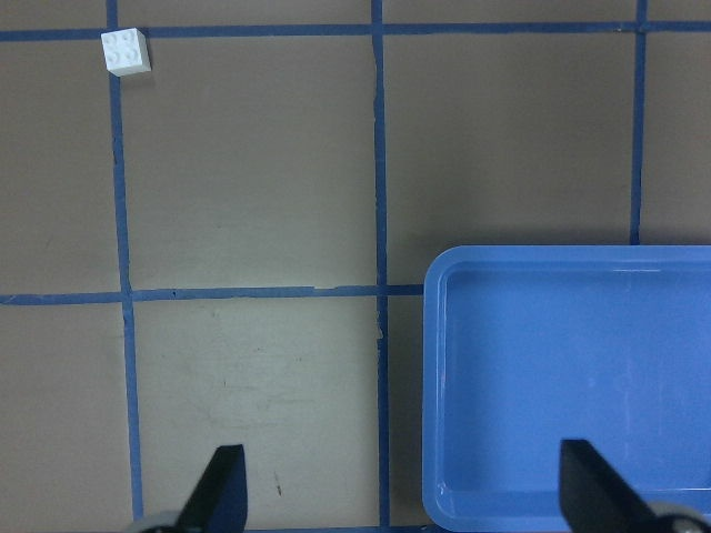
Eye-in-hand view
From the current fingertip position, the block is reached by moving 21.6 cm left, 21.5 cm up and 30.8 cm forward.
